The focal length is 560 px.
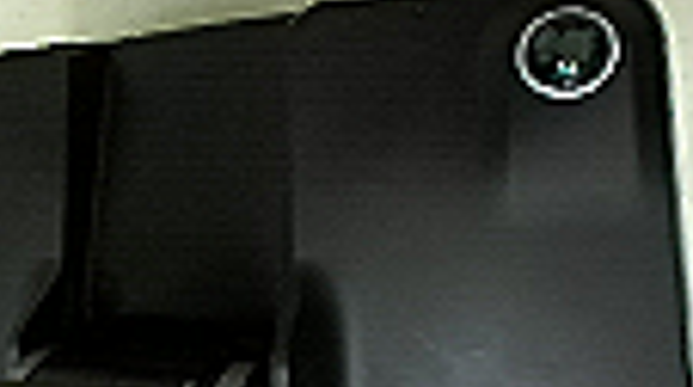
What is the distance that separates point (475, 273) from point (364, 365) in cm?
8.9

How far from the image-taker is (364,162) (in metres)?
0.364

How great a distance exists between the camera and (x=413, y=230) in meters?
0.358

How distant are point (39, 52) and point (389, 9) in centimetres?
29.4

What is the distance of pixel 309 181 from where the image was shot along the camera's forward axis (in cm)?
36.8

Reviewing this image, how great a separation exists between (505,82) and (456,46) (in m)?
0.038

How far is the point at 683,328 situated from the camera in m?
0.335

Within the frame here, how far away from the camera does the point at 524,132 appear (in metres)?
0.348

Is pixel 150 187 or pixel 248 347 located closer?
pixel 248 347

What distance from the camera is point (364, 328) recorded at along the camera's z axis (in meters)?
0.356

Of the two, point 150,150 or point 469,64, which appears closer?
point 469,64

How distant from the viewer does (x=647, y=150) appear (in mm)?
338

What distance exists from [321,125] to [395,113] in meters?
0.049

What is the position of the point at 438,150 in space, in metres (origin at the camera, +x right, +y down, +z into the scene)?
(0.057, -0.027, 0.357)

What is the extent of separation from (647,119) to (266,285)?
26.0 cm

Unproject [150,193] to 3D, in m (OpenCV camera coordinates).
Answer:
(-0.160, 0.000, 0.439)

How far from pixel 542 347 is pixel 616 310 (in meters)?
0.046

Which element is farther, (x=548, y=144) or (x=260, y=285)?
(x=260, y=285)

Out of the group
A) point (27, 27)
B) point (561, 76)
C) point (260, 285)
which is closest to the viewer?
point (561, 76)

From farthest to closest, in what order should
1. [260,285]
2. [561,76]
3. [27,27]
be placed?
[27,27], [260,285], [561,76]

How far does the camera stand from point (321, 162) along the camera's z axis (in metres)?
0.368

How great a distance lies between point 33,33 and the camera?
0.737 m

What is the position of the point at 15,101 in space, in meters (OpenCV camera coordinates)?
(-0.278, -0.077, 0.435)
